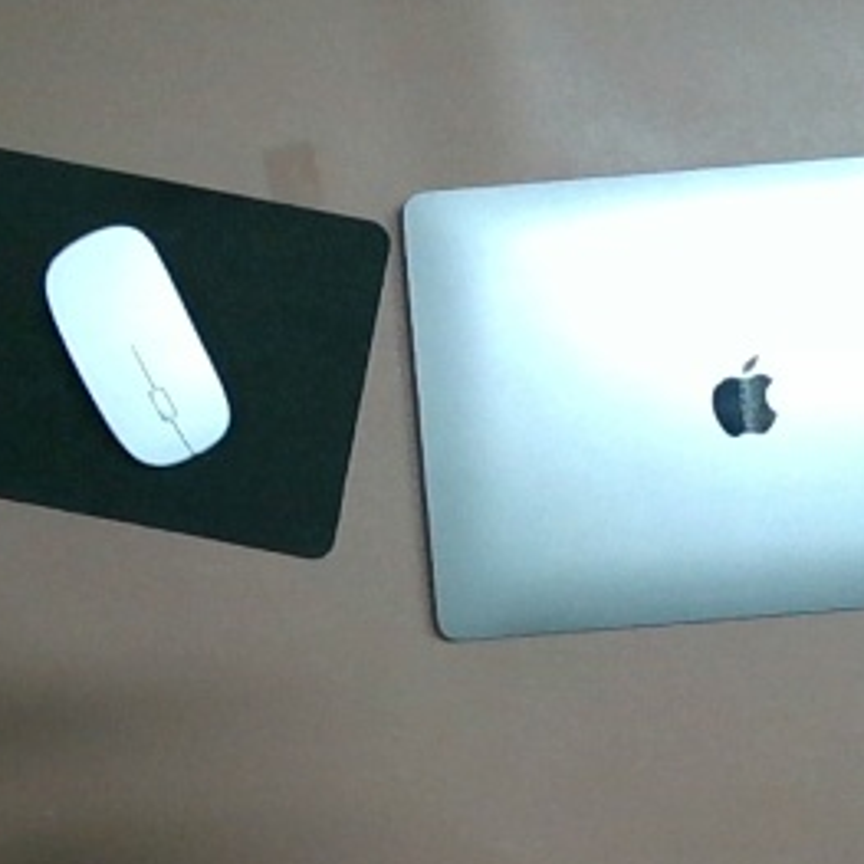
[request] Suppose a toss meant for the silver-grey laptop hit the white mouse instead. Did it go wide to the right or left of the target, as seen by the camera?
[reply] left
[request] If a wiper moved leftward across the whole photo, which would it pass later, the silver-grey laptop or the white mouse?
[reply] the white mouse
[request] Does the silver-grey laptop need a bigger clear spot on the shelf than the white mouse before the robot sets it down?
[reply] yes
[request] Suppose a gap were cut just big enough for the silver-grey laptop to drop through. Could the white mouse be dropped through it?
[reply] yes
